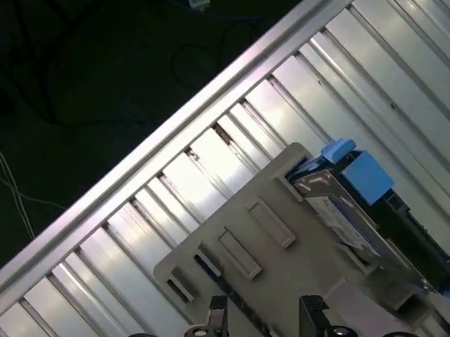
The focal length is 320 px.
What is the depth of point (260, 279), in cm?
33.3
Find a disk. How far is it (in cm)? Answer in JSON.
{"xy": [347, 223], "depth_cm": 24.1}
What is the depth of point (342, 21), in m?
0.349
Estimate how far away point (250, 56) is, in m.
0.347
